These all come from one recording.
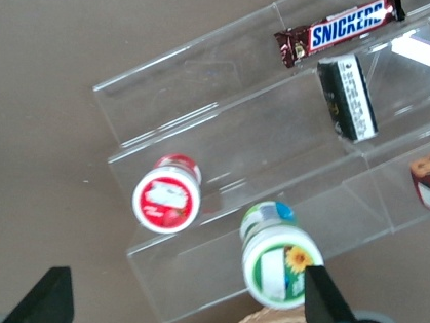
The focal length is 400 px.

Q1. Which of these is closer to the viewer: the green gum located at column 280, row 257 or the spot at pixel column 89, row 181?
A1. The green gum located at column 280, row 257

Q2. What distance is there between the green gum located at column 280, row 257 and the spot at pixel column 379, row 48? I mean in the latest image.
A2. Around 30.7 cm

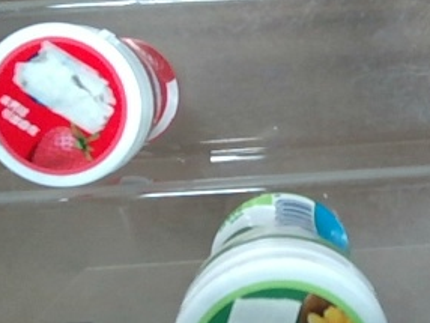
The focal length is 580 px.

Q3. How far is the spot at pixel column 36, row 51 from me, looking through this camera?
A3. Around 19.5 cm

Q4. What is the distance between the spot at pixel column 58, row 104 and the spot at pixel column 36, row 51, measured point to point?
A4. Around 1.8 cm

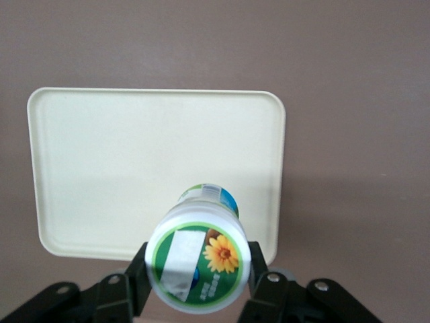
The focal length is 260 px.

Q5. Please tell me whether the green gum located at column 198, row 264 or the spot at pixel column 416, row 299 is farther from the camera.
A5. The spot at pixel column 416, row 299

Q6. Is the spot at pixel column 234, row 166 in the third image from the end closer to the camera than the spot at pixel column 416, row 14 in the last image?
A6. No

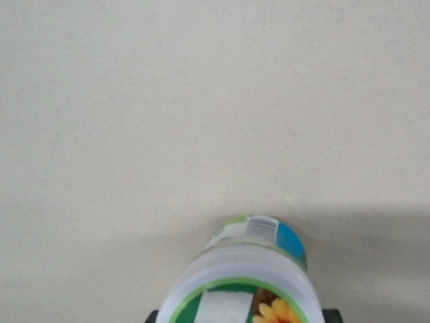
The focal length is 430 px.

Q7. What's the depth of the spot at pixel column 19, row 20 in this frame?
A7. Around 22.8 cm

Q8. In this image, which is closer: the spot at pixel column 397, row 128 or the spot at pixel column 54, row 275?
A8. The spot at pixel column 397, row 128

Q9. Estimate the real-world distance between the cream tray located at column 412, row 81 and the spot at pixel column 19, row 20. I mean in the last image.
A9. Around 19.6 cm

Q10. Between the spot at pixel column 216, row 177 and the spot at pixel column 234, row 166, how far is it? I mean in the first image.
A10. Around 2.5 cm

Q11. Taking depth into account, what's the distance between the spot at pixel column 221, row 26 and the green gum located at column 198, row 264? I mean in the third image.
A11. Around 33.5 cm

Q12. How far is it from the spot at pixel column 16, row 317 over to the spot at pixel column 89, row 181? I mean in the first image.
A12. Around 41.0 cm

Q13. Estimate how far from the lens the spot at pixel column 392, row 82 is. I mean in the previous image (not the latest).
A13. Around 35.5 cm

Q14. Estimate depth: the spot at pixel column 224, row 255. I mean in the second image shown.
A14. Around 15.0 cm

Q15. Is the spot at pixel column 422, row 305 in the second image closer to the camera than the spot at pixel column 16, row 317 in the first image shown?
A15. No

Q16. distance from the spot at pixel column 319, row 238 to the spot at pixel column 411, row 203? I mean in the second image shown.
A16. Around 6.3 cm

